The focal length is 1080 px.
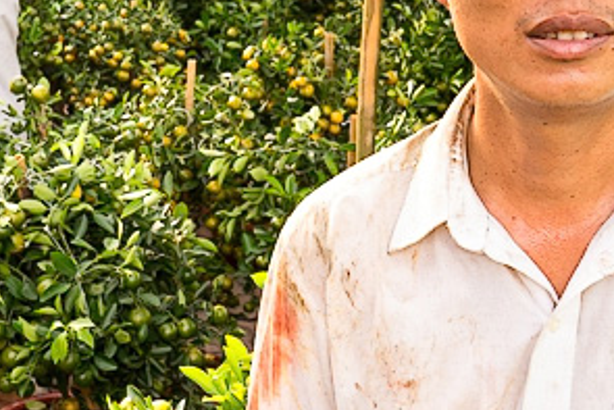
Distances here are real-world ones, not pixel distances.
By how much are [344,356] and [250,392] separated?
176 mm

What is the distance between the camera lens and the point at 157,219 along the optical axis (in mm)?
3278

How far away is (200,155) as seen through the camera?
4.03 metres

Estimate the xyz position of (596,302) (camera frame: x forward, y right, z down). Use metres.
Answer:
(1.24, 0.33, 0.11)

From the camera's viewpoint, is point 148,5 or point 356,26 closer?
point 356,26

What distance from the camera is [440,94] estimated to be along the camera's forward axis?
4.16 metres

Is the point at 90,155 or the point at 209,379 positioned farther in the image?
the point at 90,155

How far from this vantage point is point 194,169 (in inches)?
160

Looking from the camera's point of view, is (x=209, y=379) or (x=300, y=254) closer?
(x=300, y=254)

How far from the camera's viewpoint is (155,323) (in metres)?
3.18

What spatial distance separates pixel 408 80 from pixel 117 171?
4.78 ft

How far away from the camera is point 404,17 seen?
5200 millimetres

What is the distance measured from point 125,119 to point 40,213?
3.58 feet

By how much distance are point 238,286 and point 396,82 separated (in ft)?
4.06

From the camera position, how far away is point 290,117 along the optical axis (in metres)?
4.23

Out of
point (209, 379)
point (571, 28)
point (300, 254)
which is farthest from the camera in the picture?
point (209, 379)

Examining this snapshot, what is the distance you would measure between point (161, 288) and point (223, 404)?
1192 mm

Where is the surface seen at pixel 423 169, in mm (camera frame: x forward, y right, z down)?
(1337, 144, -44)

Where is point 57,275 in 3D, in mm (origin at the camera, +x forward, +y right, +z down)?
(3081, -711, 200)

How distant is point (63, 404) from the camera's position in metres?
3.19

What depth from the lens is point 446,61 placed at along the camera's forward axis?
4.32 meters

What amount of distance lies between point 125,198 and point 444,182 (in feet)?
6.69

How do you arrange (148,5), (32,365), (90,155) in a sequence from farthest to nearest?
(148,5)
(90,155)
(32,365)
